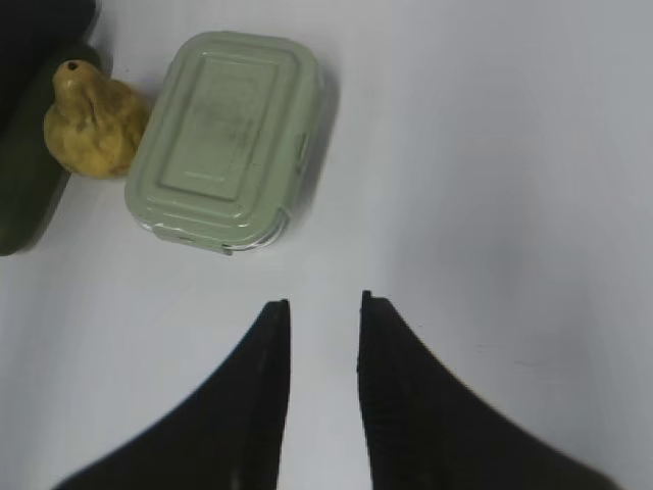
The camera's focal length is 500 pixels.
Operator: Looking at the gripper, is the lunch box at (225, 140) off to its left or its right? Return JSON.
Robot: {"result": "left"}
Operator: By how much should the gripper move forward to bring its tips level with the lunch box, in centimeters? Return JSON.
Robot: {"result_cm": 20.6}
